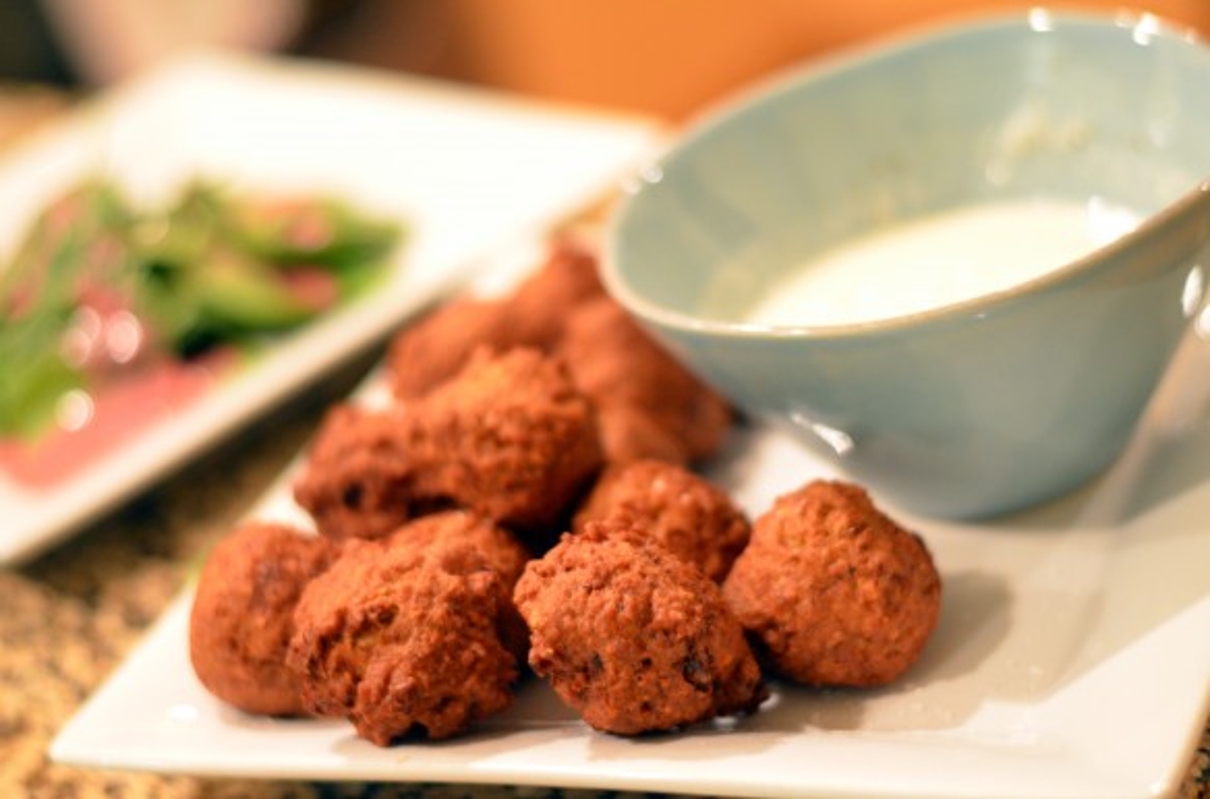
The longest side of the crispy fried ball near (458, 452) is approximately 5.2 cm.
